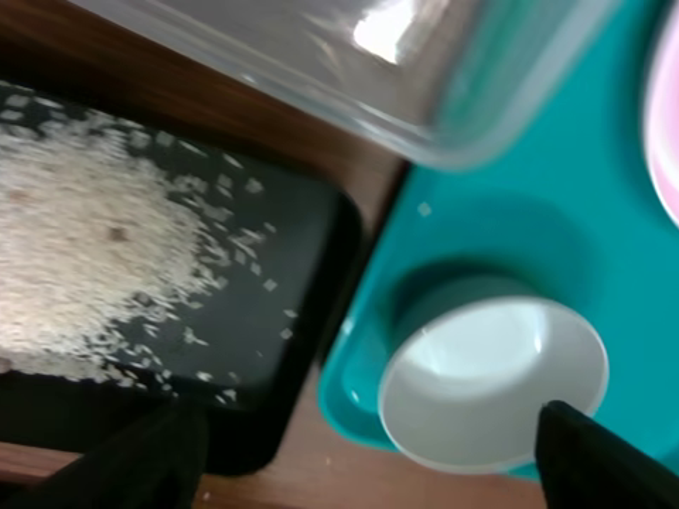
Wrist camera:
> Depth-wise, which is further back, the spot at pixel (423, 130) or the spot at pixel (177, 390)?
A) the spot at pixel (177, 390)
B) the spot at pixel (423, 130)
A) the spot at pixel (177, 390)
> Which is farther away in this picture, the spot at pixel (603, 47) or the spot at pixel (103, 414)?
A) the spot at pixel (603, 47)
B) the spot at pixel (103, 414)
B) the spot at pixel (103, 414)
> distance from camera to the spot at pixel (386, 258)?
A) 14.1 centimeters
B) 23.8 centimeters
B) 23.8 centimeters
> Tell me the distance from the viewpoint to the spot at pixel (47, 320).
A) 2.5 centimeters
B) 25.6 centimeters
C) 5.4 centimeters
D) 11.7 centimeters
B) 25.6 centimeters
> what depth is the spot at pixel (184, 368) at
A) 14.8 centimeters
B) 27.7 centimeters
B) 27.7 centimeters
